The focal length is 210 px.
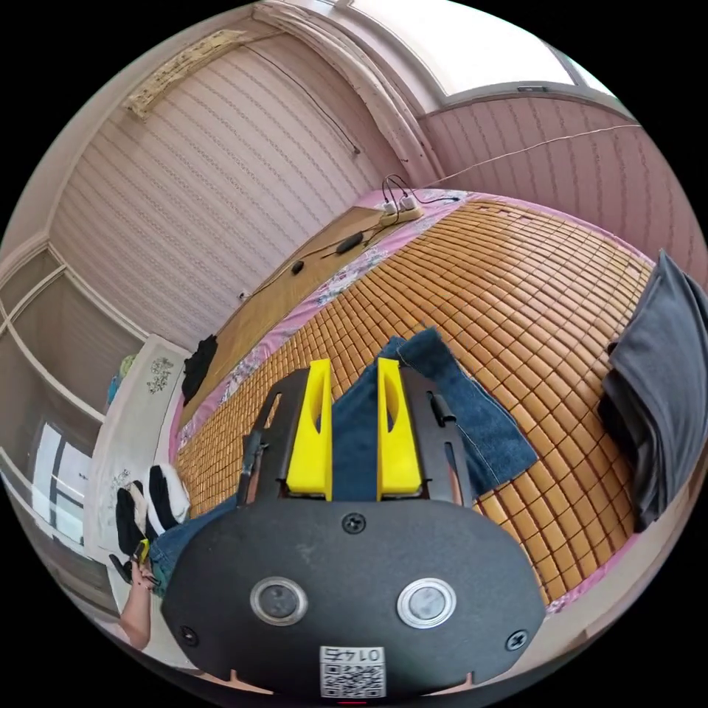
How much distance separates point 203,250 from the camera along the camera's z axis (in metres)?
1.218

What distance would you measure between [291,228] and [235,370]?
1.165m

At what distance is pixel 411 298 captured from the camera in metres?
0.462

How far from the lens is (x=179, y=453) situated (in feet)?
2.935

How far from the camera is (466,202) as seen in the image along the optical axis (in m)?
0.545

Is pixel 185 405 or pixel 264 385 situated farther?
pixel 185 405

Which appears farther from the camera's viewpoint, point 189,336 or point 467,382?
point 189,336

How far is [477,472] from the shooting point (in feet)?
0.687

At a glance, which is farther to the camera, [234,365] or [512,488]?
[234,365]

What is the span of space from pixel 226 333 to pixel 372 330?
136.4cm

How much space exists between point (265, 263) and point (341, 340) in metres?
1.370

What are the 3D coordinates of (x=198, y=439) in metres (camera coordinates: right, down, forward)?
(-0.748, 0.382, 0.791)

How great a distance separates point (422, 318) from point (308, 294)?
55.7cm

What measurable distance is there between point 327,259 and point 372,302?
542 millimetres

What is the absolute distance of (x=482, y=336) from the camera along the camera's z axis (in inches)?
12.25

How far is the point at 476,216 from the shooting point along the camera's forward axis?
48.0 centimetres

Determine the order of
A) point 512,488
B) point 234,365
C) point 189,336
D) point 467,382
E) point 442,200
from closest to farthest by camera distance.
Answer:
point 512,488
point 467,382
point 442,200
point 234,365
point 189,336

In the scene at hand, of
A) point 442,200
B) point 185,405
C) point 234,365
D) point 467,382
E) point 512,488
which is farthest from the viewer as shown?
point 185,405

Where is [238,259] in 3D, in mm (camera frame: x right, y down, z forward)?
(-910, -801, 1375)

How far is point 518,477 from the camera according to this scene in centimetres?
18.4

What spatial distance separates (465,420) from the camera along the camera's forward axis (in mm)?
253

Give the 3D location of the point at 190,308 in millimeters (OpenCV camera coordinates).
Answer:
(-1435, -457, 1455)

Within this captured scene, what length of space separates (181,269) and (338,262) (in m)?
1.416
